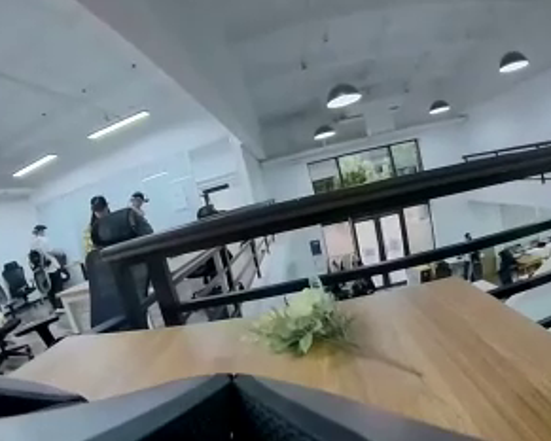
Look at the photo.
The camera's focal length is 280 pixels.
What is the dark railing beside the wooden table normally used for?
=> It is normally used to keep people from falling and to give them something to hold.
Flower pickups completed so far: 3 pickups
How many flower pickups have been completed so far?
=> So far, 3 pickups have been completed.
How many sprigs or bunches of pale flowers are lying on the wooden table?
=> There is one bunch of pale flowers on the table.
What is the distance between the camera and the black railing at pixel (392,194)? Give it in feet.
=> I'd say 2.5 ft.
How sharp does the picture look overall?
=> Slightly blurry and low in detail
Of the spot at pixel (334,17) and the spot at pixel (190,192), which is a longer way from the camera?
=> Looks like the spot at pixel (190,192).
